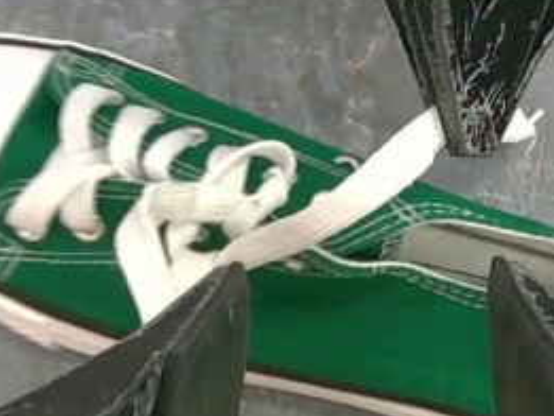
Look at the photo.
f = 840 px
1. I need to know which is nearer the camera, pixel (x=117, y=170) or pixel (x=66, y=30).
Pixel (x=117, y=170) is nearer the lens.
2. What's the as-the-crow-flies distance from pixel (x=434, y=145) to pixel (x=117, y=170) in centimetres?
Roughly 9.5 cm in a straight line.
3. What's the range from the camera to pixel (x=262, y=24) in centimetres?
I'd estimate 32.1 cm.
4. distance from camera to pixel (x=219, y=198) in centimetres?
The camera is 21.6 cm from pixel (x=219, y=198).
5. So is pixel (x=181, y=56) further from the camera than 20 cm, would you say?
yep
